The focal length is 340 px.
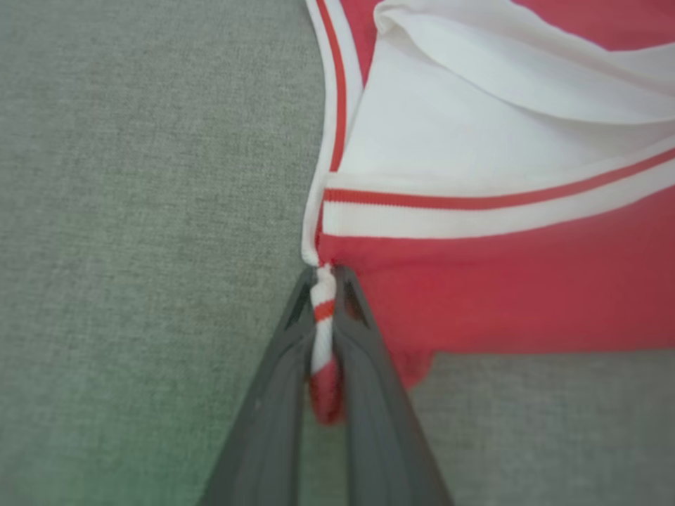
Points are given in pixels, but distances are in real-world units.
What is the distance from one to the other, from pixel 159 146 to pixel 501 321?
0.416 feet

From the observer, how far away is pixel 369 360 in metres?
0.071

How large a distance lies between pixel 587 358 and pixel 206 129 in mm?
150

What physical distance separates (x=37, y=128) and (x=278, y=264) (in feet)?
0.331

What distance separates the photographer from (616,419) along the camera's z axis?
4.18 inches

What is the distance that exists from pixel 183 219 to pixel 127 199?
2.0 cm

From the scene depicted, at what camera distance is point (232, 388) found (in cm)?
9.4

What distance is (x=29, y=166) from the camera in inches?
4.29

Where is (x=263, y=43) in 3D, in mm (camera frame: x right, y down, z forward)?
(-31, -86, 141)

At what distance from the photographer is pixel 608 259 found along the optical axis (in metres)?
0.117

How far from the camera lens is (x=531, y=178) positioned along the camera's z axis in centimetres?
12.5

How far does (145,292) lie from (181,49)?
0.332 ft

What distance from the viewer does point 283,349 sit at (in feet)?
0.240

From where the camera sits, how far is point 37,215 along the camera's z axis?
0.103 m

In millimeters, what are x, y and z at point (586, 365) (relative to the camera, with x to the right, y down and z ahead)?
(80, 36, 110)

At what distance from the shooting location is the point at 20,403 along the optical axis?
0.279 feet

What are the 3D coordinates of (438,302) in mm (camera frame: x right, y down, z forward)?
(31, 15, 106)

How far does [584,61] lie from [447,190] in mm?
91

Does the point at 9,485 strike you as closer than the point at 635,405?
Yes
